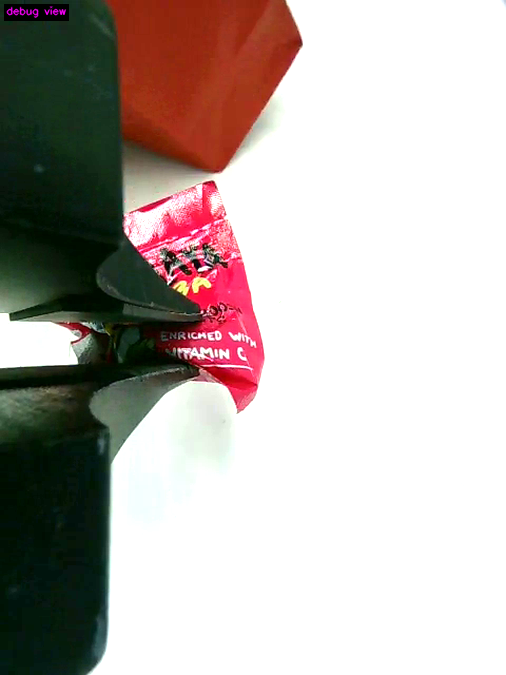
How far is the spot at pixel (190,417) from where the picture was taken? 0.256 m
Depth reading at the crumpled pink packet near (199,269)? 0.149 m
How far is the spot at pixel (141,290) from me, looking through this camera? 0.092 m
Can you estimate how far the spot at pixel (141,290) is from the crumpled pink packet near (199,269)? 0.059 m
